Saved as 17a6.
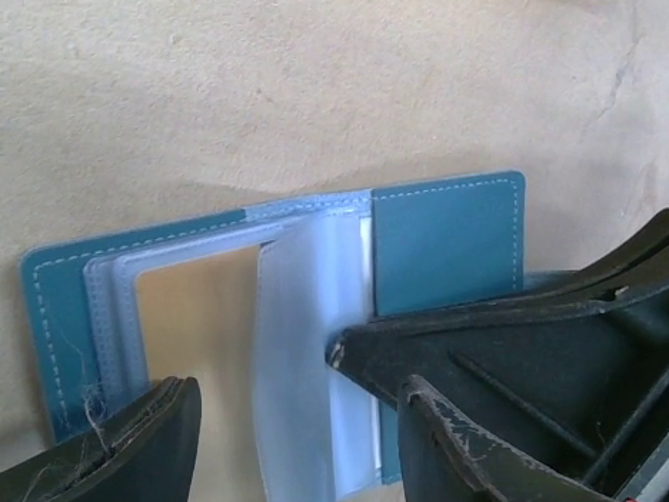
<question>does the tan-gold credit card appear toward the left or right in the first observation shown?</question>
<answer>left</answer>
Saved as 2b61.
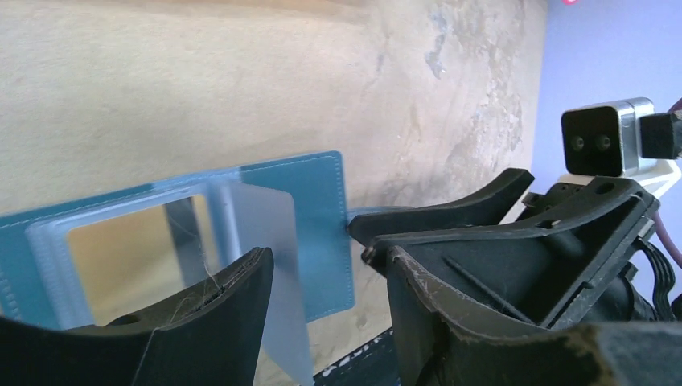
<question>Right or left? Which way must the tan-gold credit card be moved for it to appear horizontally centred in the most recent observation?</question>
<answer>right</answer>
